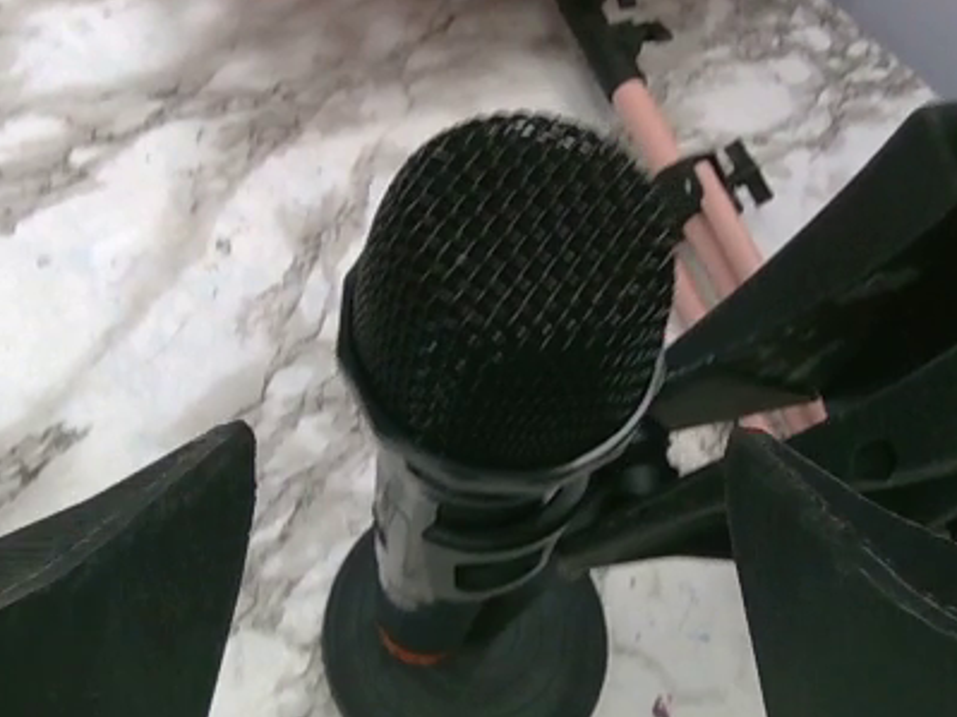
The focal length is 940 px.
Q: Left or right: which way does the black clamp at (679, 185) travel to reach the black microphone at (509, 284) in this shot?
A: Left
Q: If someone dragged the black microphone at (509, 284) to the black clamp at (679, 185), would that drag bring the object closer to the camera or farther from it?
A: Farther
